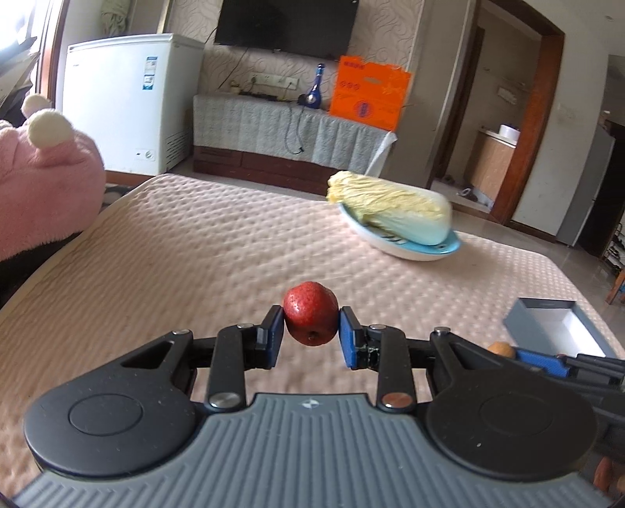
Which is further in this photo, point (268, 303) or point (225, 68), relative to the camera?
point (225, 68)

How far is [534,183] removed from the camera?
2108 millimetres

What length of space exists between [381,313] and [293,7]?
6.648 feet

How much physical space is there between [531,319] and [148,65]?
5.885 ft

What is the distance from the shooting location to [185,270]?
28.0 centimetres

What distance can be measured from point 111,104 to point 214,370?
1856mm

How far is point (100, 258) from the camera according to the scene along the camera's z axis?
0.26m

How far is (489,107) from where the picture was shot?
282.6 centimetres

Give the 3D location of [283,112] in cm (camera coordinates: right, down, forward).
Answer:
(-16.3, -75.4, 154.3)

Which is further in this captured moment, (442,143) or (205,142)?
(442,143)

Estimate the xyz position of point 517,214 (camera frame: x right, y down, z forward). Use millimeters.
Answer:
(1985, -288, 2286)

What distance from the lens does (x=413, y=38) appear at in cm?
160.3

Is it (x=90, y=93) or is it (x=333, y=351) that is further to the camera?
(x=90, y=93)

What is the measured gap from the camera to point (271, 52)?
66.64 inches

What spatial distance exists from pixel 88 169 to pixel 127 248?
10.5 centimetres

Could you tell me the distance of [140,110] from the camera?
4.279ft

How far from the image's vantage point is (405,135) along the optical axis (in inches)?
76.85

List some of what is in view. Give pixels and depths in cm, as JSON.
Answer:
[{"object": "red fruit", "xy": [311, 319], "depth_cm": 14.0}, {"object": "quilted table", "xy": [187, 250], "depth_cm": 30.8}]
